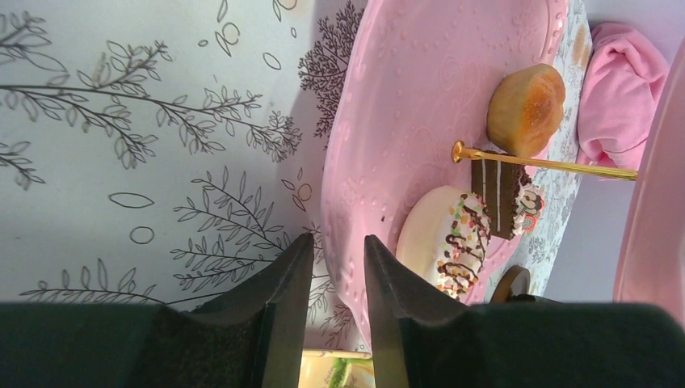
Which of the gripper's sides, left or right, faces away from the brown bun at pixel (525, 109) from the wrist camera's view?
left
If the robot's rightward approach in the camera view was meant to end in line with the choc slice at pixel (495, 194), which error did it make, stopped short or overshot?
stopped short
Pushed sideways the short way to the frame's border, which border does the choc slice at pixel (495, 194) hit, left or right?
right
